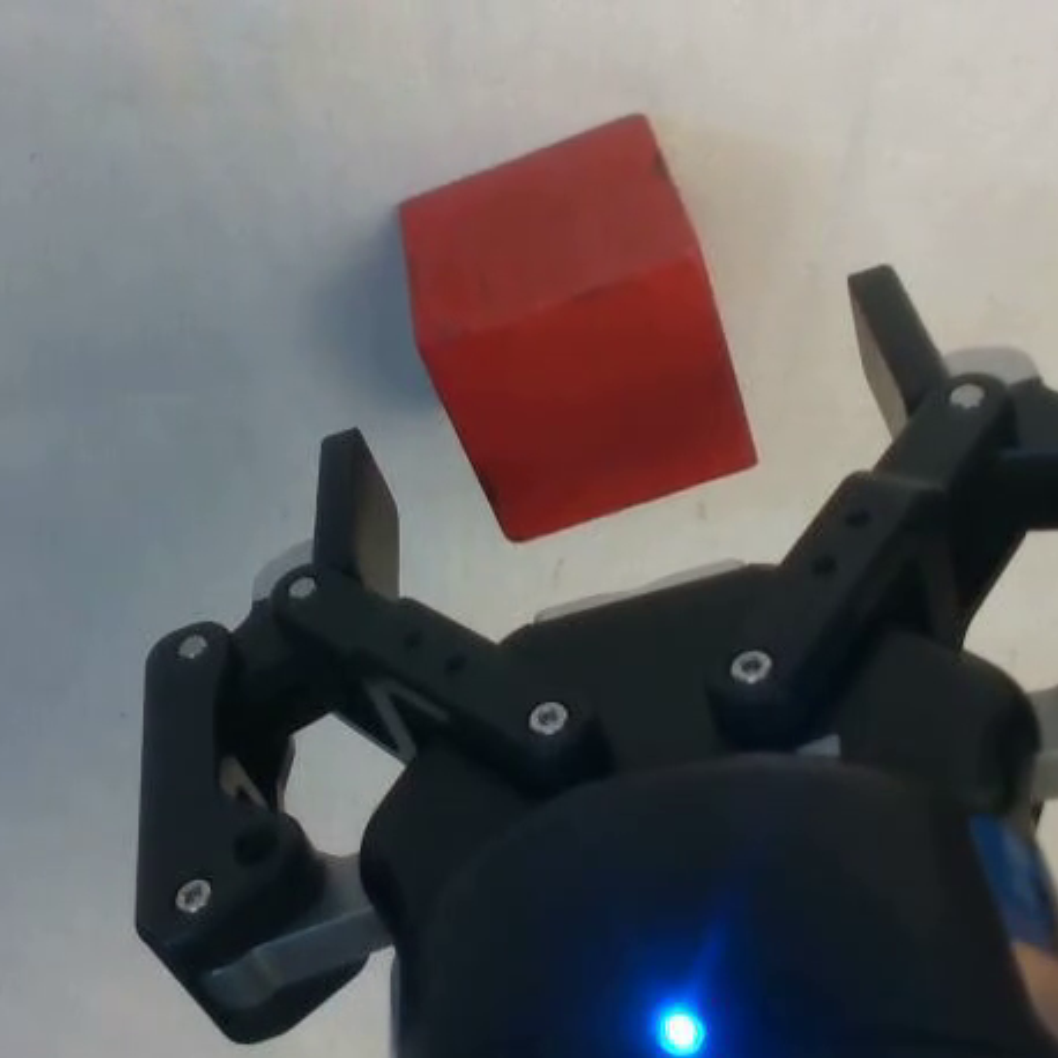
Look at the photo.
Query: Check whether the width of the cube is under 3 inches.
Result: yes
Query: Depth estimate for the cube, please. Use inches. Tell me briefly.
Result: 9.1 inches from the camera.
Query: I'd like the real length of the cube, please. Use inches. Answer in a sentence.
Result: My estimate is 2.7 inches.
